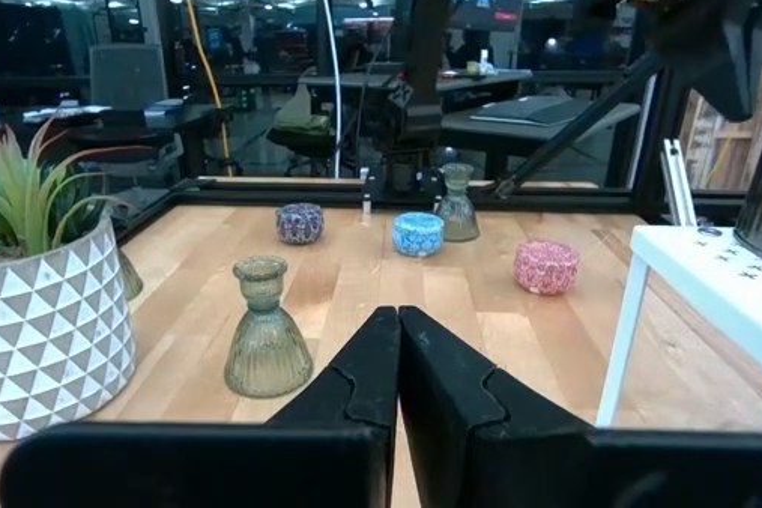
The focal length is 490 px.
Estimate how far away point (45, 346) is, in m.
0.307
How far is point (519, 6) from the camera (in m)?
1.522
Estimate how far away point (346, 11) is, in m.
2.916
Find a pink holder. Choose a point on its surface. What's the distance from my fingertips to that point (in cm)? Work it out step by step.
Where the fingertips would meet: at (393, 328), depth: about 11.0 cm
Pink holder: at (546, 268), depth: about 49.2 cm
Ahead = object depth - fingertip depth = 49.2 - 11.0 = 38.2 cm
Right of the fingertips: about 19.0 cm
Down from the fingertips: about 0.7 cm
Total distance = sqrt(ahead^2 + right^2 + down^2) = sqrt(38.2^2 + 19.0^2 + 0.7^2) = 42.7 cm
